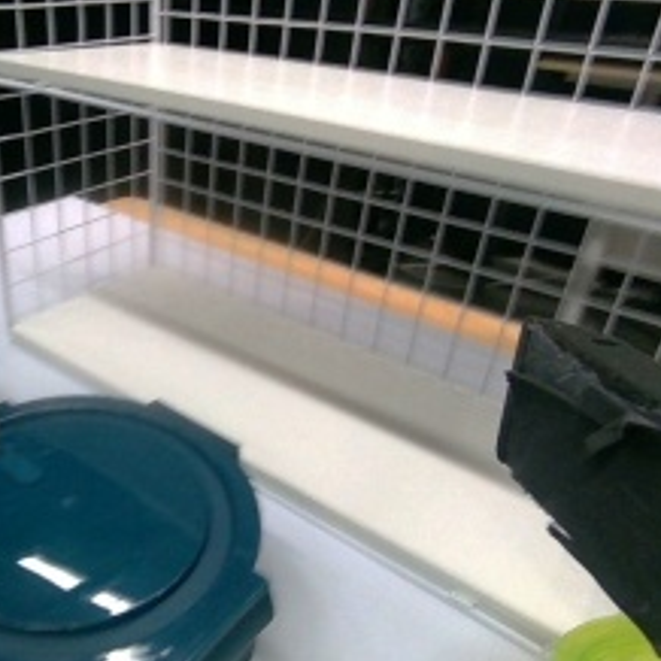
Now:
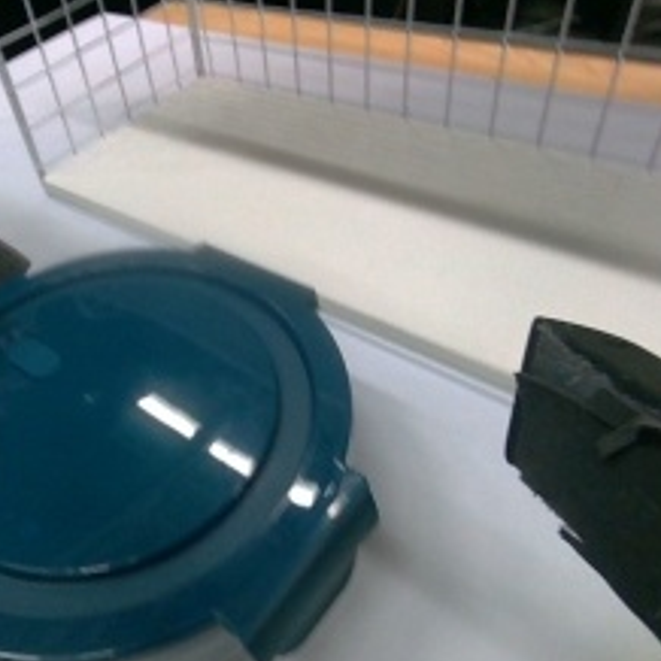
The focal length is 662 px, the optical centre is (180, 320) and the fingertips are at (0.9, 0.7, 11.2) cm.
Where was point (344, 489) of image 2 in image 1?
[251, 587]
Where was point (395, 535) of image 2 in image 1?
[280, 651]
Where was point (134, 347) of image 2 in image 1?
[99, 469]
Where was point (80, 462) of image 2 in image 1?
[52, 549]
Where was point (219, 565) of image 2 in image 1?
[158, 632]
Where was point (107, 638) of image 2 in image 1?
out of view
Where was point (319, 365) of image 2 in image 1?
[239, 500]
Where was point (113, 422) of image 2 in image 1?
[80, 522]
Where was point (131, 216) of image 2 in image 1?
[87, 370]
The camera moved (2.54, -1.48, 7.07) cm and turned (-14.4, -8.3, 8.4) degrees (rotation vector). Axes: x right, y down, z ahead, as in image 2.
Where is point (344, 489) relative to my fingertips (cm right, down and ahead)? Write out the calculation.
Same point in image 1: (251, 587)
Lens distortion: small
With the camera's turn undone = (251, 587) rotated by (14.4, 8.3, -8.4) degrees = (368, 394)
Parallax in y = 394 - 489 = -95 px
Pixels from centre = 394 - 320 = 74 px
Depth = (focal length * move down - pixels from centre * move ahead) / parallax = (662 * (-1.48) - 74 * 7.07) / (-95) = (-979.76 - 523.18) / (-95) = -1502.94 / (-95) = 15.8 cm
Right of the camera = (x - centre x) * depth / focal length = (344 - 180) * 15.8 / 662 = 3.9 cm
Down from the camera = (y - centre y) * depth / focal length = (489 - 320) * 15.8 / 662 = 4.0 cm
Offset = (right, down, depth) - fingertips = (3.9, 4.0, 15.8) - (0.9, 0.7, 11.2) = (3.0, 3.3, 4.6) cm
Is that point where the fingertips would close? no
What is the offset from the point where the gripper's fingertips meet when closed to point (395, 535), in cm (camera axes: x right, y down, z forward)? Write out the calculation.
Same point in image 1: (280, 651)
Lens distortion: small
With the camera's turn undone = (280, 651) rotated by (14.4, 8.3, -8.4) degrees = (402, 447)
Parallax in y = 447 - 535 = -88 px
Pixels from centre = 447 - 320 = 127 px
Depth = (focal length * move down - pixels from centre * move ahead) / parallax = (662 * (-1.48) - 127 * 7.07) / (-88) = (-979.76 - 897.89) / (-88) = -1877.65 / (-88) = 21.3 cm
Right of the camera = (x - centre x) * depth / focal length = (395 - 180) * 21.3 / 662 = 6.9 cm
Down from the camera = (y - centre y) * depth / focal length = (535 - 320) * 21.3 / 662 = 6.9 cm
Offset = (right, down, depth) - fingertips = (6.9, 6.9, 21.3) - (0.9, 0.7, 11.2) = (6.0, 6.2, 10.1) cm
Is that point where the fingertips would close? no
